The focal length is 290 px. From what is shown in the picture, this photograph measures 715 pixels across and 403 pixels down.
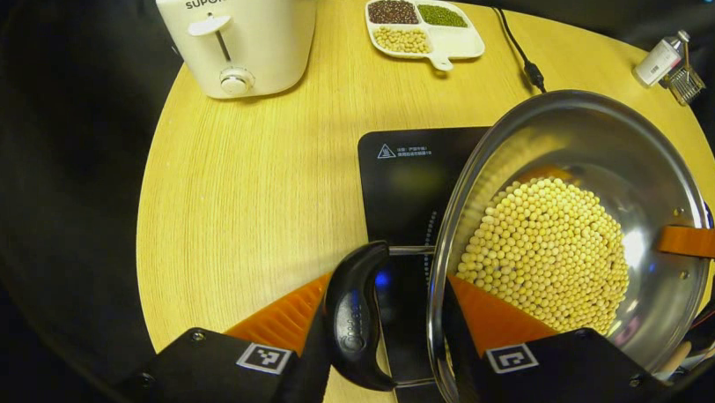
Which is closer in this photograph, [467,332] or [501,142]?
[467,332]

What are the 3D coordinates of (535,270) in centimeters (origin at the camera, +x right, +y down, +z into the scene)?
(12.4, 6.1, 16.6)

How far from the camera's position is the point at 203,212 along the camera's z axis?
0.785ft

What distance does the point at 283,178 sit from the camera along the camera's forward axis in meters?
0.251

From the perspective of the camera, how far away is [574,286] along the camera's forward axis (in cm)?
16.1

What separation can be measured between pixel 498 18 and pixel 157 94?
63.7 centimetres

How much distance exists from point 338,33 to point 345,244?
30.5cm

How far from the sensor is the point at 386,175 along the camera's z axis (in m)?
0.207

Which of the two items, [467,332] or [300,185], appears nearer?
[467,332]

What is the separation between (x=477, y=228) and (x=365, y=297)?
0.101 meters

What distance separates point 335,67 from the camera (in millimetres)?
294

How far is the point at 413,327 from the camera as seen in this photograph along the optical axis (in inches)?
6.99

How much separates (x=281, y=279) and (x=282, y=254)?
2.4 centimetres

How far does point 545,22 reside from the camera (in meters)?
0.345

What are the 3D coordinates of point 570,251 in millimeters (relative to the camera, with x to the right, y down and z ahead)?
(158, 51, 167)

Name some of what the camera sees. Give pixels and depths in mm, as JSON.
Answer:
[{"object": "black induction cooktop", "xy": [407, 183], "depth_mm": 205}, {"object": "steel pot", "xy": [618, 148], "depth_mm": 148}, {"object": "divided bean dish", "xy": [424, 26], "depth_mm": 302}, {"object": "toaster", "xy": [239, 16], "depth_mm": 161}, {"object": "round wooden table", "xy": [239, 192], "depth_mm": 246}]

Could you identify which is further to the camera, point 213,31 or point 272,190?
point 272,190

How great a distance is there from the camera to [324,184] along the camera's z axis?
0.822ft
